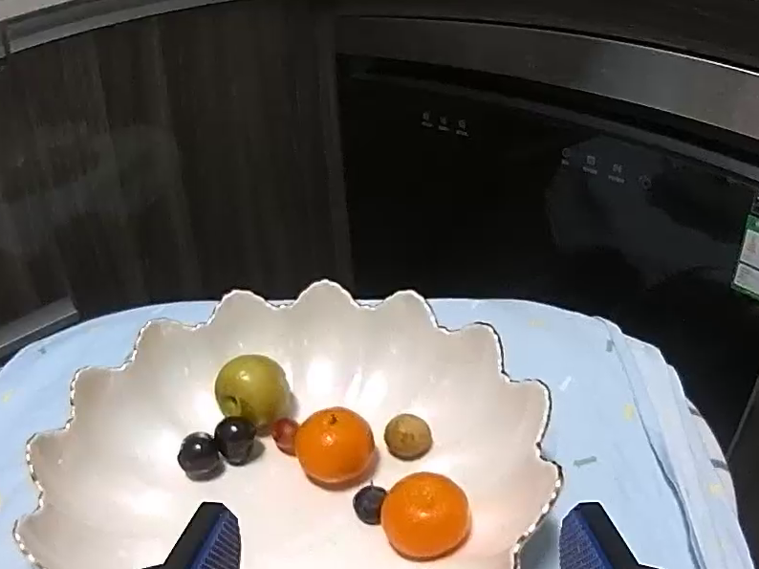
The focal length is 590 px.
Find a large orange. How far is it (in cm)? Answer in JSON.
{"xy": [425, 514], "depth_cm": 27.8}
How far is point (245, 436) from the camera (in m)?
0.344
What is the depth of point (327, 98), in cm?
74.1
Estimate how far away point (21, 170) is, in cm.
53.6
